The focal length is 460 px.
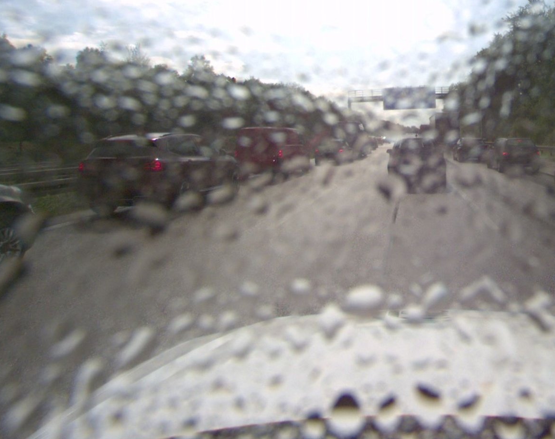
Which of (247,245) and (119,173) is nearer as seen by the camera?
(247,245)

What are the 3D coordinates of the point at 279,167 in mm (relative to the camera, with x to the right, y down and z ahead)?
(200, -1823, 17174)

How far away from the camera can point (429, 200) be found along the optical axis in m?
10.5

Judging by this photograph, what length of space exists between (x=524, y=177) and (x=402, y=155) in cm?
542

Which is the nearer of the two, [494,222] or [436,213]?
[494,222]

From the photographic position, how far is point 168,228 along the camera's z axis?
881cm

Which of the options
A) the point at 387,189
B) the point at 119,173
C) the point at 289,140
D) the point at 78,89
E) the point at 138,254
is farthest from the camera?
the point at 78,89

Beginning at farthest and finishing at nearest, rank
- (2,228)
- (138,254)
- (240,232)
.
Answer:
1. (240,232)
2. (138,254)
3. (2,228)

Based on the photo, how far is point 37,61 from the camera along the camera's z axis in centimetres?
7340

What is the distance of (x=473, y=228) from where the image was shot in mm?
7084

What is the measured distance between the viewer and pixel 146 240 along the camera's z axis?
8091 mm

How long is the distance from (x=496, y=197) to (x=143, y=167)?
7635 mm

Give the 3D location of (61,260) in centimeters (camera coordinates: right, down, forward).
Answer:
(-260, 43, 710)

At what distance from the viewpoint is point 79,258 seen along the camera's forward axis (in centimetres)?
700

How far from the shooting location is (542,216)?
764 centimetres

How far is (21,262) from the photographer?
6752mm

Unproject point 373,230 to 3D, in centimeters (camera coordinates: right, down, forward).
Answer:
(154, 20, 742)

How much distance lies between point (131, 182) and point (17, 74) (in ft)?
234

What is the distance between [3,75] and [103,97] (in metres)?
14.0

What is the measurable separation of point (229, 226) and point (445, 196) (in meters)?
5.51

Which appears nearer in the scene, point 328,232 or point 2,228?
point 2,228

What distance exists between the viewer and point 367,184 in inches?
581

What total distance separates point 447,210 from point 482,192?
3.23 meters
